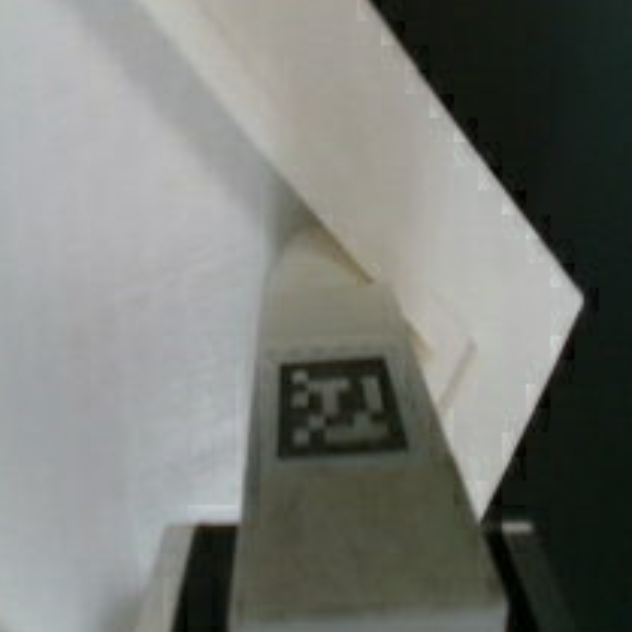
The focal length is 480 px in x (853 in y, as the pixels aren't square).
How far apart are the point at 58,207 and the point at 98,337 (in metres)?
0.023

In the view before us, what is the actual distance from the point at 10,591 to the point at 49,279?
6.3 centimetres

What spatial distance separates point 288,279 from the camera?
0.109 meters

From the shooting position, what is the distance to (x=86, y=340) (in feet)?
0.445

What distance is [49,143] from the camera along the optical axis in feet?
0.403

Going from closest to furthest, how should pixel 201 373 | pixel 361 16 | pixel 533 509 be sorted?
pixel 361 16 → pixel 201 373 → pixel 533 509

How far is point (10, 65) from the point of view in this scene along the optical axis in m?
0.118

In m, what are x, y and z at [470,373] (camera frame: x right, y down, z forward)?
(0.039, 0.008, 0.122)

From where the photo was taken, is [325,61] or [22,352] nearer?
[325,61]

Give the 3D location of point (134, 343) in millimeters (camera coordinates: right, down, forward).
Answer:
(-52, 4, 137)

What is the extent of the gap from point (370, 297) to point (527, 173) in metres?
0.065

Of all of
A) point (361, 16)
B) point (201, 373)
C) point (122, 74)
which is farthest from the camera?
point (201, 373)

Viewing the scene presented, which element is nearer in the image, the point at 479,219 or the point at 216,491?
the point at 479,219

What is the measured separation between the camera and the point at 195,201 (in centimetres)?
13.0

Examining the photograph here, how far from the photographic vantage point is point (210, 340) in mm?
139

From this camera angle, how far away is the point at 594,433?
0.163 meters

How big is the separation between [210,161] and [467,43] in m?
0.072

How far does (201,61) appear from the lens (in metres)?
0.100

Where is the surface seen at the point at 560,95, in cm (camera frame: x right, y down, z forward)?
(6.9, -3.5, 13.6)

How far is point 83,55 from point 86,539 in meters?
0.083

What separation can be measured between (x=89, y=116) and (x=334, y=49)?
0.066 metres

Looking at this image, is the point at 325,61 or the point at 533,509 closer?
the point at 325,61

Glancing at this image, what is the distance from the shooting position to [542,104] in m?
0.136
